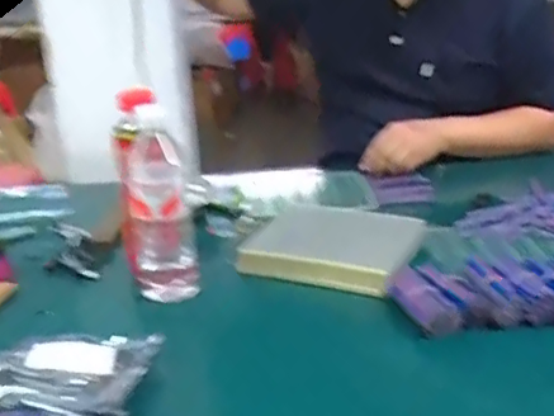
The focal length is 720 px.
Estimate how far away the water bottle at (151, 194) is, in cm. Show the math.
Edge pixels: (139, 85), (167, 302)
Physical span ≈ 25.4 cm
Span in pixels = √((167 - 139)² + (302 - 85)²) = 219 px
Depth = focal length × physical span / span in pixels = 720 × 25.4 / 219 = 83.5 cm
